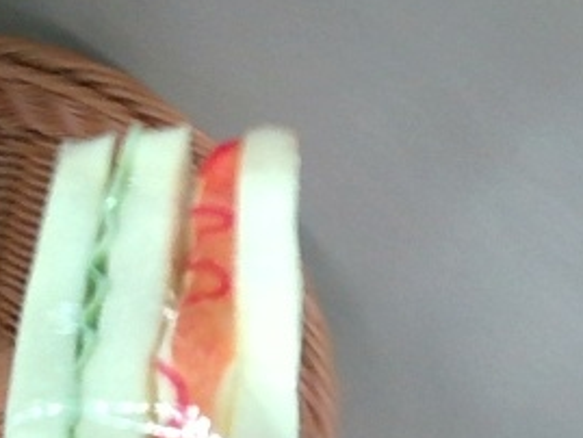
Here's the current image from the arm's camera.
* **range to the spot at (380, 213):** 36.7 cm.
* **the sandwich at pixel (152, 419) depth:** 12.2 cm.
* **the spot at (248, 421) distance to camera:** 12.5 cm.
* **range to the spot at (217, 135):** 36.2 cm.
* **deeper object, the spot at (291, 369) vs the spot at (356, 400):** The spot at (356, 400).
